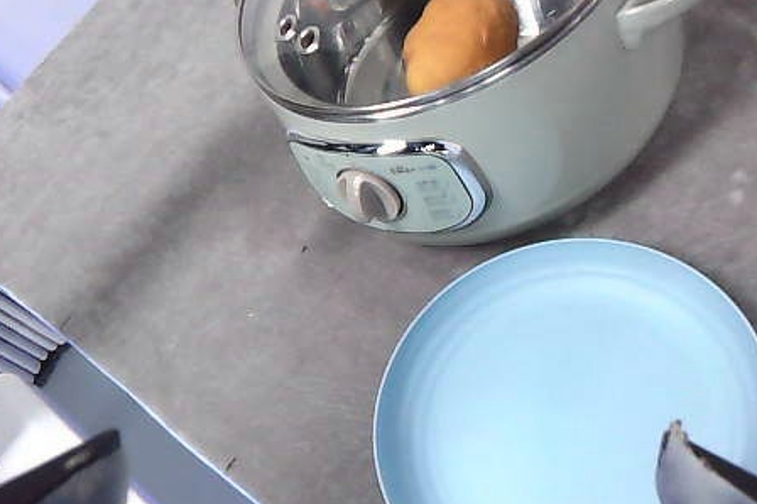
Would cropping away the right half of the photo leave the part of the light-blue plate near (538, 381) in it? no
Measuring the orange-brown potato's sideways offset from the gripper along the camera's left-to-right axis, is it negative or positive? positive
